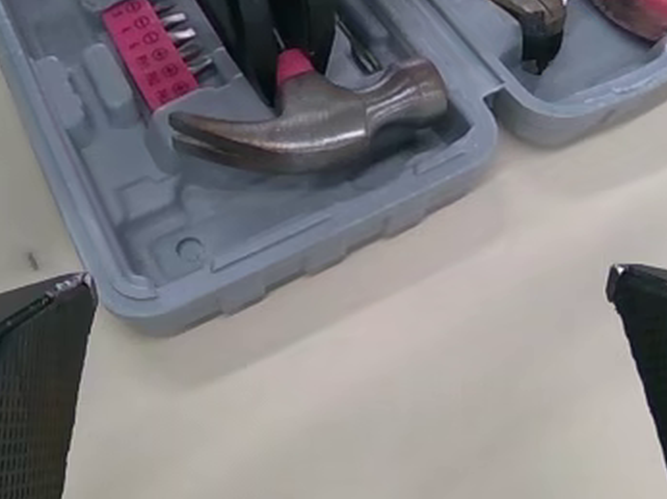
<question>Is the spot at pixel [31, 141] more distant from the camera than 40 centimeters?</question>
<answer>no</answer>
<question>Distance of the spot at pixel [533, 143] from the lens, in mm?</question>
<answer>It's 238 millimeters away.</answer>
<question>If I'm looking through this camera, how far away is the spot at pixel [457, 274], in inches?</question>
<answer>It's 8.6 inches away.</answer>
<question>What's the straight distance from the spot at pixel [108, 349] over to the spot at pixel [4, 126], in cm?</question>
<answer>That's roughly 8.9 centimeters.</answer>
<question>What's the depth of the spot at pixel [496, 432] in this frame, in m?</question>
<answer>About 0.198 meters from the camera.</answer>
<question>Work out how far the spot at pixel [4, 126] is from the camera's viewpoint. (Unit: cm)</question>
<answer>24.1 centimeters from the camera.</answer>
